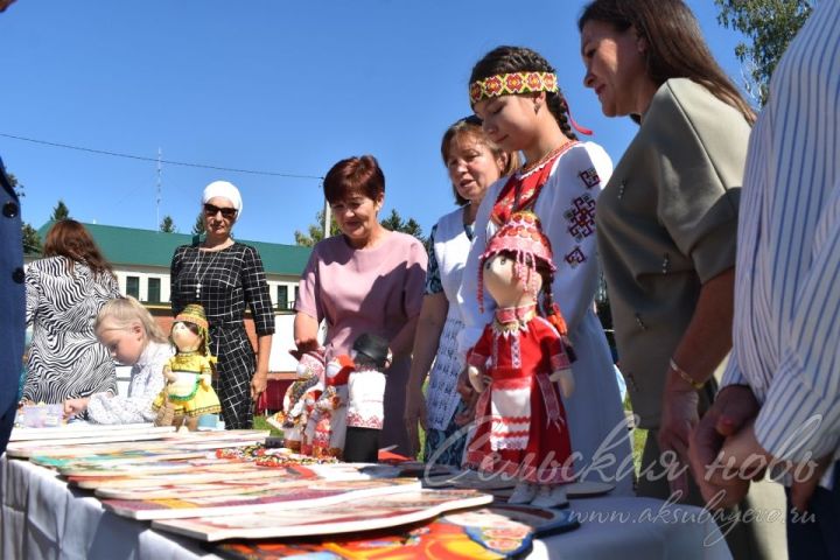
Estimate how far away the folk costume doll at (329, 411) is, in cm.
226.4
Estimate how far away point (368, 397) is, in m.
2.22
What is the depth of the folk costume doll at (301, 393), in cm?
242.6
